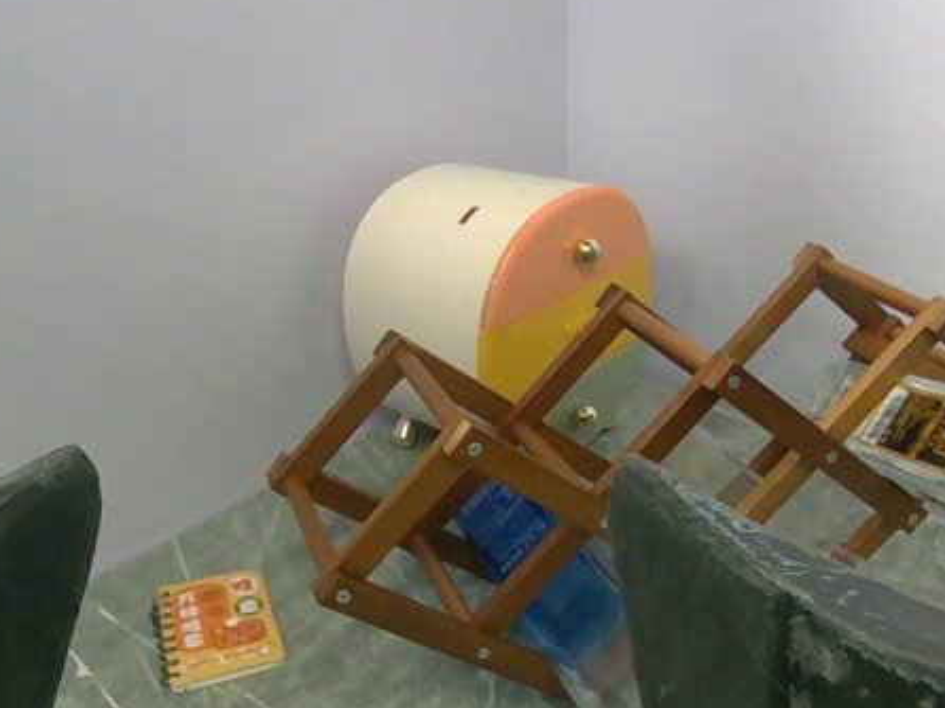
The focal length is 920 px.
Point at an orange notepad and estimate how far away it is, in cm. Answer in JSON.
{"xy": [212, 613], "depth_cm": 67.9}
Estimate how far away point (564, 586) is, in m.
0.565
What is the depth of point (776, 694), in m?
0.085
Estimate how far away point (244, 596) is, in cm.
69.5
